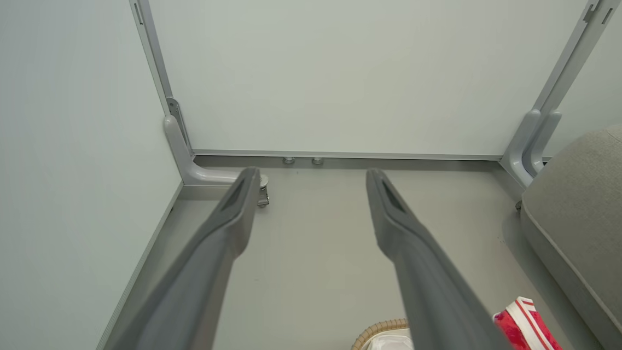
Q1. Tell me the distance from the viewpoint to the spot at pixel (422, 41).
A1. 63.0 cm.

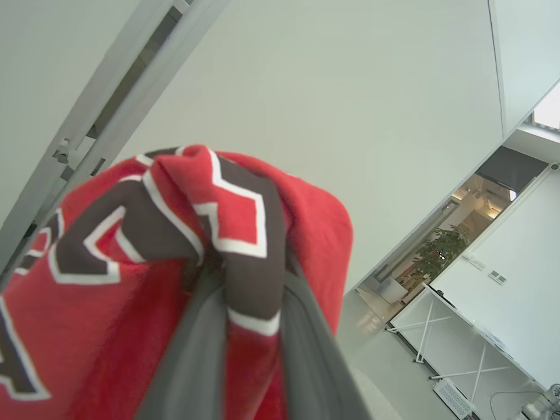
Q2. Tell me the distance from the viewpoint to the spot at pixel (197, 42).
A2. 41.0 cm.

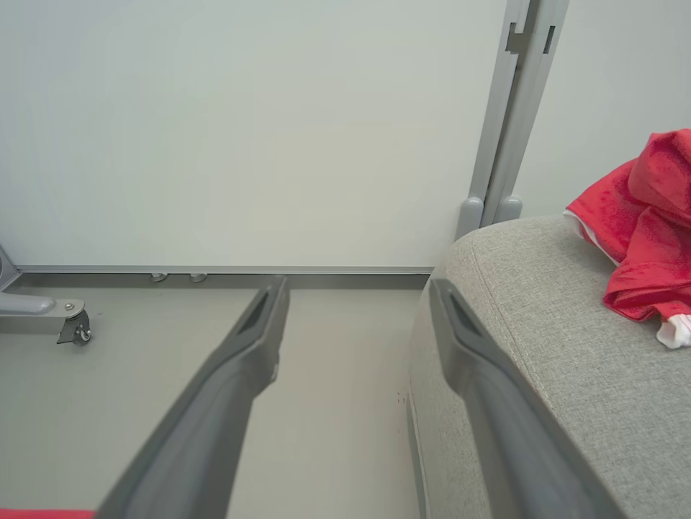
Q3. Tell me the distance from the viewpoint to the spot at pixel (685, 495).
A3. 15.0 cm.

